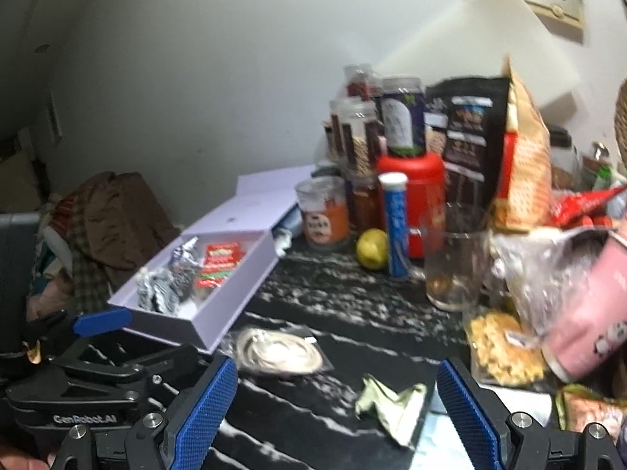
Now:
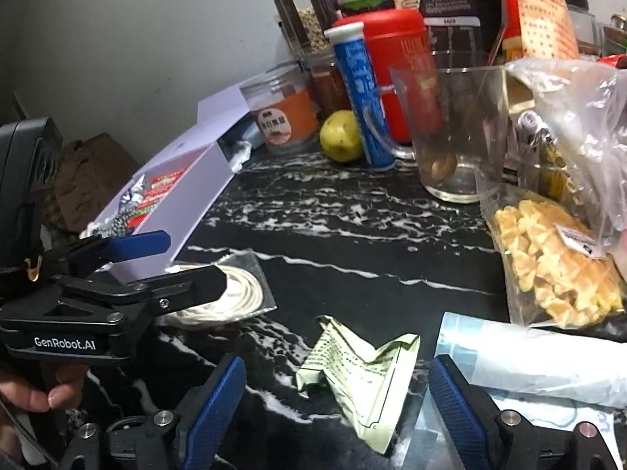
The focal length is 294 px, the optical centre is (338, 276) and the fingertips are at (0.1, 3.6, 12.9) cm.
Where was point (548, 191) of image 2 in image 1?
[507, 307]
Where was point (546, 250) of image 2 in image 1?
[496, 344]
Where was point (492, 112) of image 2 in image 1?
[479, 250]
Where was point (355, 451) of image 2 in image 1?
[387, 450]
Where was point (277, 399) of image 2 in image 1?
[335, 422]
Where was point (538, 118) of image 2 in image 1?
[503, 270]
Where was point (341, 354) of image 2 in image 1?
[378, 395]
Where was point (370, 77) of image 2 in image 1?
[404, 218]
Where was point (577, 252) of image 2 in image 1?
[514, 345]
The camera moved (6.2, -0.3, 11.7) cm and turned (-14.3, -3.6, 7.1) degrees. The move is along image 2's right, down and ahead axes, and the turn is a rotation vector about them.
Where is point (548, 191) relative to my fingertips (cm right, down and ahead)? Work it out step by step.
In image 1: (507, 307)
Lens distortion: too large to triangulate
Depth by eye ≈ 15.3 cm
Right of the camera ≈ 14.0 cm
Down from the camera ≈ -5.7 cm
Offset = (right, down, depth) - fingertips = (14.0, -5.7, 15.3) - (0.1, 3.6, 12.9) = (13.9, -9.3, 2.4) cm
Between the fingers? no
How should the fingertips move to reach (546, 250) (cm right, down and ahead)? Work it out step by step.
In image 1: (496, 344)
Lens distortion: noticeable, but triangulation still works here
Corrected for the turn = (496, 344) rotated by (14.3, 3.6, -7.1) degrees = (520, 249)
Shift in x = 520 - 546 = -26 px
Pixels from centre = 520 - 338 = 182 px
Depth = (focal length × move right - pixels from centre × move ahead) / shift = (294 × 6.2 - 182 × 11.7) / (-26) = (1822.8 - 2129.4) / (-26) = -306.6 / (-26) = 11.8 cm
Right of the camera ≈ 10.2 cm
Down from the camera ≈ -1.3 cm
Offset = (right, down, depth) - fingertips = (10.2, -1.3, 11.8) - (0.1, 3.6, 12.9) = (10.1, -4.9, -1.1) cm
Between the fingers? no
